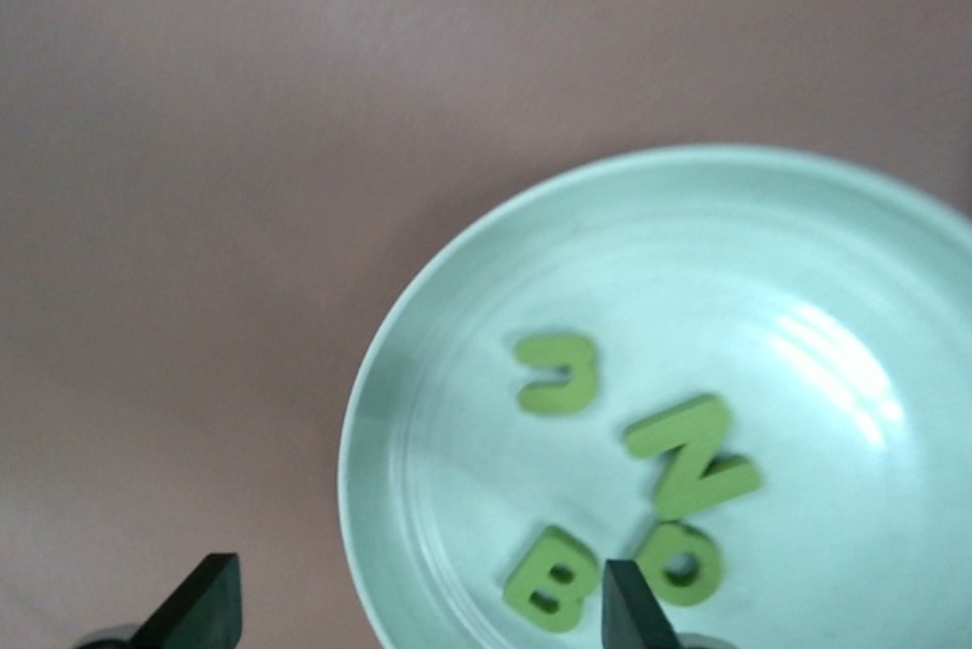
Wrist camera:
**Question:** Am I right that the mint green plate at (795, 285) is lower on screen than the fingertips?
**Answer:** no

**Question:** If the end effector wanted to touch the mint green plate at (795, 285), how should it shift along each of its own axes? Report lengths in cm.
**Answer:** right: 10.0 centimeters / up: 8.0 centimeters / forward: 0.9 centimeters

